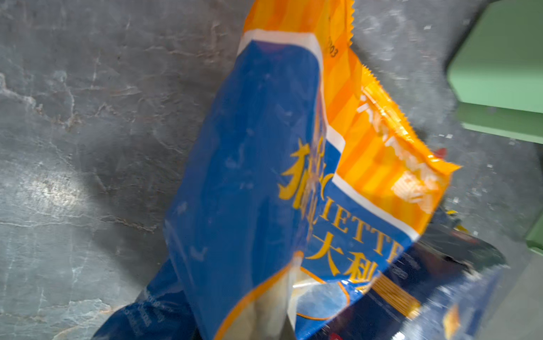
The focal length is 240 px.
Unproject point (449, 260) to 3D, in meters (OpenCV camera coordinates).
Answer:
(0.110, 0.053, 0.166)

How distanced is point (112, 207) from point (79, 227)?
2.1 centimetres

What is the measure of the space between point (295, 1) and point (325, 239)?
0.321 ft

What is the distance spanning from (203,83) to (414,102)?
0.215 metres

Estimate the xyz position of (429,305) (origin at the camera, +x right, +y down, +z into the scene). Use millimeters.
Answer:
(96, 78, 163)

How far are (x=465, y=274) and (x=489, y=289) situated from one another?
0.439 feet

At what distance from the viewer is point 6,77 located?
9.8 cm

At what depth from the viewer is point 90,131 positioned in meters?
0.123

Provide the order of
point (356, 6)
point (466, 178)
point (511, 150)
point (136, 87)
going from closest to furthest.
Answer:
point (136, 87), point (356, 6), point (466, 178), point (511, 150)

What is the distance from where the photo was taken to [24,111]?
0.106 meters

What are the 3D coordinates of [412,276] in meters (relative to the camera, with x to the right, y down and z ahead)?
(0.091, 0.065, 0.171)

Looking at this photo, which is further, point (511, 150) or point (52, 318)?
point (511, 150)

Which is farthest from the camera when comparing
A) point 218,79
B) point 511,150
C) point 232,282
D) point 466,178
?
point 511,150

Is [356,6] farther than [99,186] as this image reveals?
Yes

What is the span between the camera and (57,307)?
0.145 metres

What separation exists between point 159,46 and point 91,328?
0.616 feet

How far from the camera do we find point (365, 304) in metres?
0.186

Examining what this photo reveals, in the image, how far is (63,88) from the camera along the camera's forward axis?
111 millimetres

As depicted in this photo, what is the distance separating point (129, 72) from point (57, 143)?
0.054 m

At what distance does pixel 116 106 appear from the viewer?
0.412ft

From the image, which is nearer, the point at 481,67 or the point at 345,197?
the point at 345,197

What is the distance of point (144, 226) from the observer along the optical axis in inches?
6.16

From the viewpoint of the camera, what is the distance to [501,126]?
257mm
